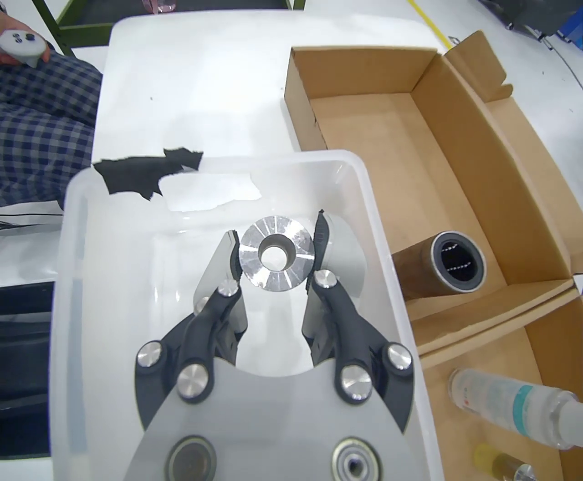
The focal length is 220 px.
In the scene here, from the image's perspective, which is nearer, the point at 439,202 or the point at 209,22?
the point at 439,202

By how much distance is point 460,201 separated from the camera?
268 millimetres

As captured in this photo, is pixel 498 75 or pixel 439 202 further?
pixel 498 75

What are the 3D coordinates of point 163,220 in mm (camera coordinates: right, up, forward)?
(-110, 10, 201)

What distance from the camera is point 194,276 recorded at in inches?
8.29

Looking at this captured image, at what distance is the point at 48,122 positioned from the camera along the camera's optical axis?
1.070 ft

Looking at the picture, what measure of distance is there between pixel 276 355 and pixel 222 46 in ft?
1.408

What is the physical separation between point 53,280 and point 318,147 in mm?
547

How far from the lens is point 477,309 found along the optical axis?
7.54 inches

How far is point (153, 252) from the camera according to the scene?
0.696ft

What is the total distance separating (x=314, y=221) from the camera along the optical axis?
0.235 meters

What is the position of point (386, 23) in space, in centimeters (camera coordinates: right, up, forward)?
(20.3, 40.2, 38.7)

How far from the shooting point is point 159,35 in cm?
32.2

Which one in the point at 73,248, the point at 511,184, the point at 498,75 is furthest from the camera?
the point at 498,75

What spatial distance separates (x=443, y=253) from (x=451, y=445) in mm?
184

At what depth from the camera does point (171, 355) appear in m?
0.072

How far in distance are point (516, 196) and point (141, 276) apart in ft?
1.308
